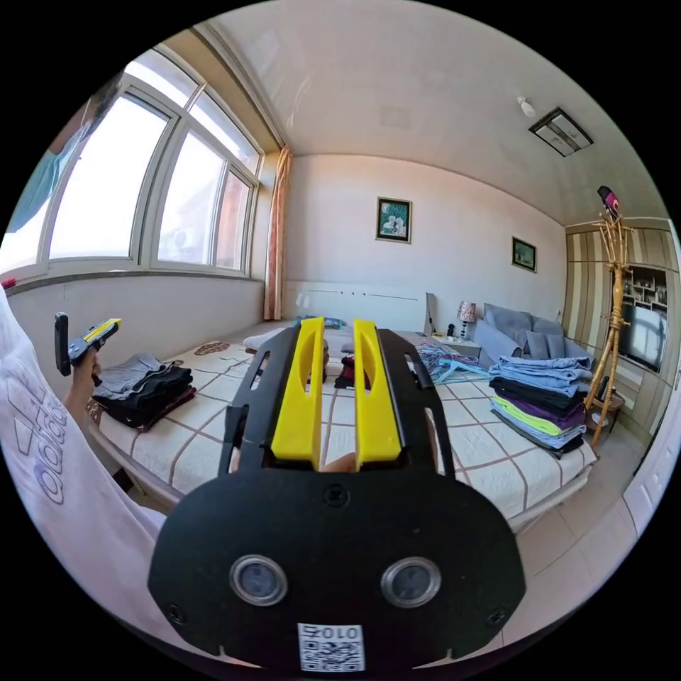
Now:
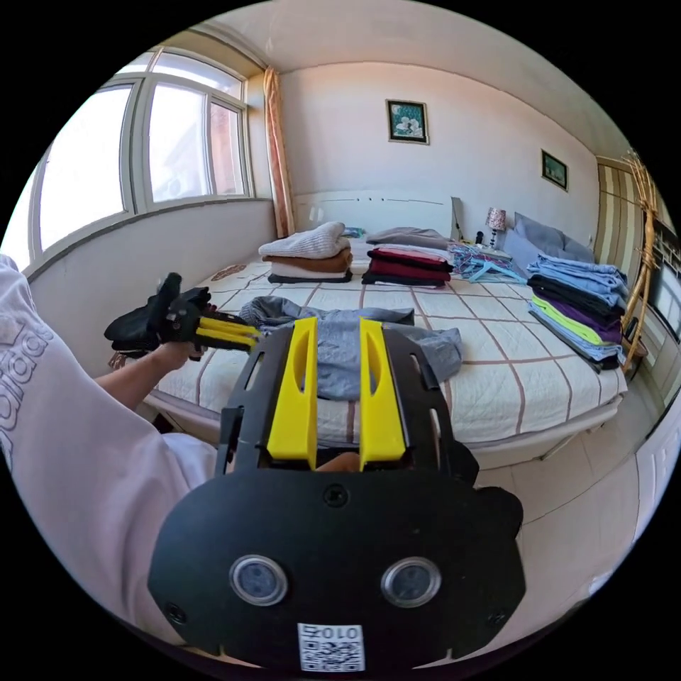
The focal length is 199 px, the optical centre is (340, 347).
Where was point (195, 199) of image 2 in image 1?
[195, 268]
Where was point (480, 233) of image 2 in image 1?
[451, 326]
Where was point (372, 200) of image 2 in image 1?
[354, 294]
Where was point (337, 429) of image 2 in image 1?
hidden
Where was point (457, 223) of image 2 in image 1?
[431, 318]
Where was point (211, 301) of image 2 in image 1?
[191, 383]
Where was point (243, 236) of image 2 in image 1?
[232, 313]
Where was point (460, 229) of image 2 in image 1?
[432, 323]
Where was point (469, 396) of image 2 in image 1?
hidden
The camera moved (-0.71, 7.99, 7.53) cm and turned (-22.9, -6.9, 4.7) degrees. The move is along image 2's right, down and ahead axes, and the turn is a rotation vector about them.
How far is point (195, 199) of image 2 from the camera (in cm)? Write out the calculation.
Same point in image 1: (195, 268)
Lens distortion: too large to triangulate
Depth by eye: about 97.1 cm
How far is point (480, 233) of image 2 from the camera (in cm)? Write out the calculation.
Same point in image 1: (451, 326)
Lens distortion: too large to triangulate
Depth by eye: about 176.9 cm
